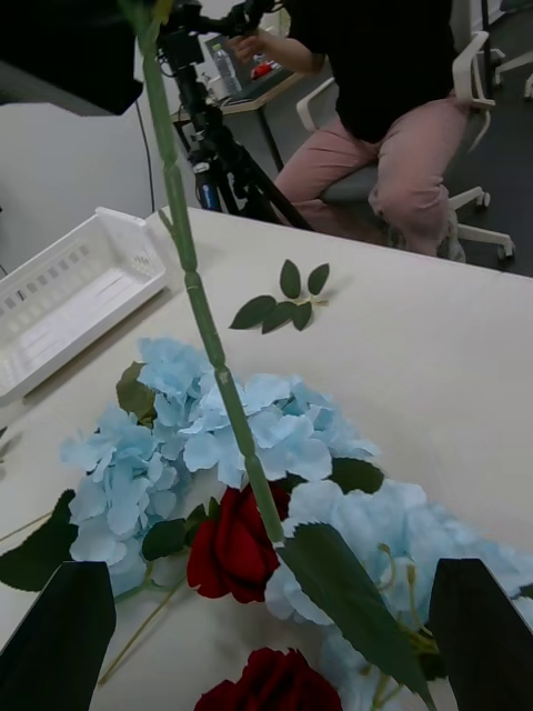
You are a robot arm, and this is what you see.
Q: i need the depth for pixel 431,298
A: around 48.7 cm
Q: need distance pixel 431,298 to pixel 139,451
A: around 35.0 cm
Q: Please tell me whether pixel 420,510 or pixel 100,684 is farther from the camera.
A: pixel 100,684
